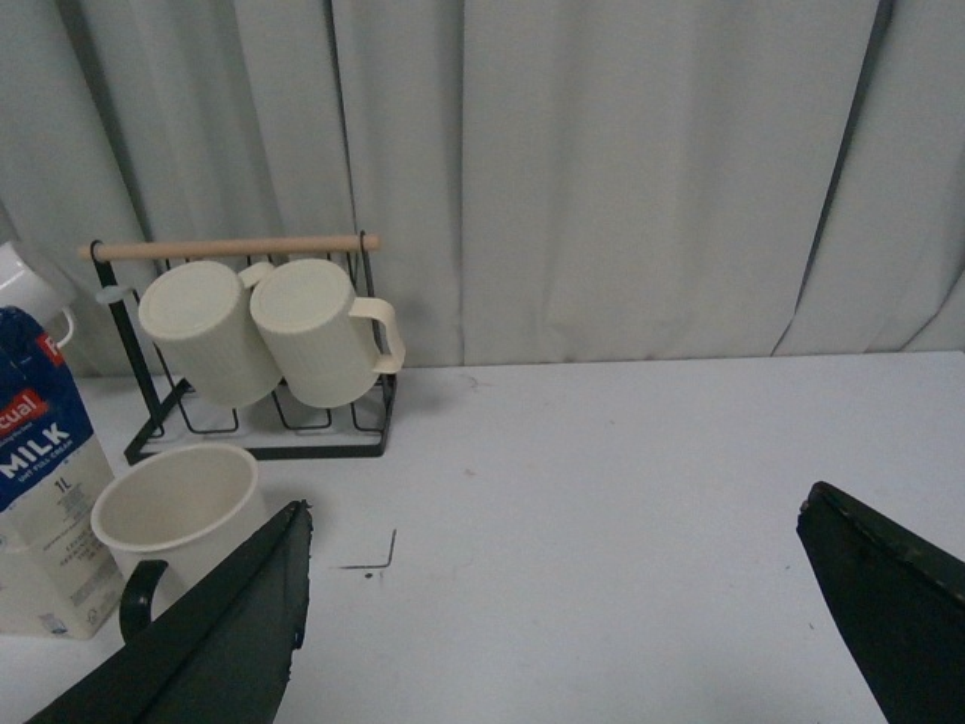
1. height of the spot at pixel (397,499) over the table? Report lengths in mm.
approx. 0 millimeters
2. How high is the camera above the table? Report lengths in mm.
approx. 333 millimeters
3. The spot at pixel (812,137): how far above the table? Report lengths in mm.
approx. 243 millimeters
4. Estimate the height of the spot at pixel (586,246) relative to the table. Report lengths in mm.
approx. 144 millimeters
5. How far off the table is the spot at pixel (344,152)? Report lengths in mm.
approx. 238 millimeters
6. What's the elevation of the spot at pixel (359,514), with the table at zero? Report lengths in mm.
approx. 0 millimeters
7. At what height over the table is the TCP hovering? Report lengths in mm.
approx. 263 millimeters
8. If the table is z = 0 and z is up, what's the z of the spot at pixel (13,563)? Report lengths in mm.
approx. 73 millimeters
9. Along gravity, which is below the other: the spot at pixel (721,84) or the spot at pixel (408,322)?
the spot at pixel (408,322)
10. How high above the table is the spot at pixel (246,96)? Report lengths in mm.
approx. 283 millimeters
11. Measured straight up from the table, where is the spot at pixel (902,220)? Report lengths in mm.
approx. 168 millimeters
